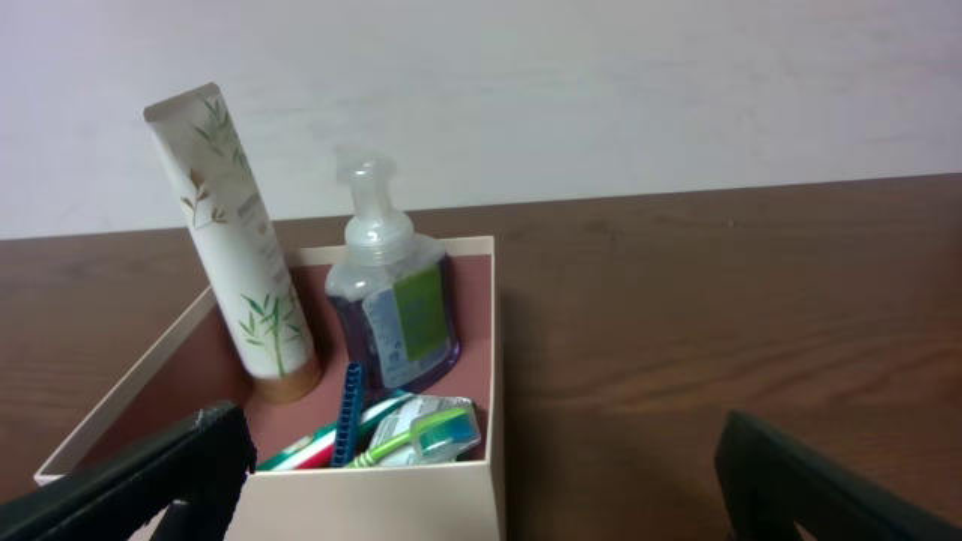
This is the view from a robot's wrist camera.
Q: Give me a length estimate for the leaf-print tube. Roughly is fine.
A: 20 centimeters.
